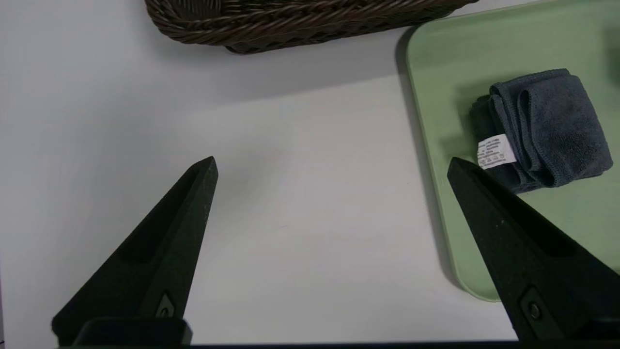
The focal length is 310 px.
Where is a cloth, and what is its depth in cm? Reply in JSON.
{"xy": [545, 128], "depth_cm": 26.0}
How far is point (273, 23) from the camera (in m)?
0.21
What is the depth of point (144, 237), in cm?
8.0
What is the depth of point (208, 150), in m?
0.31
